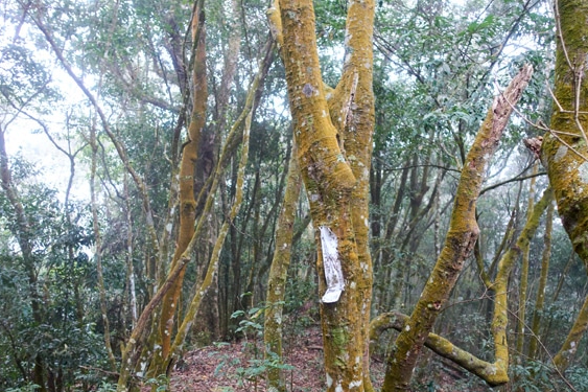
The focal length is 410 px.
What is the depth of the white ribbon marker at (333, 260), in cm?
206.8
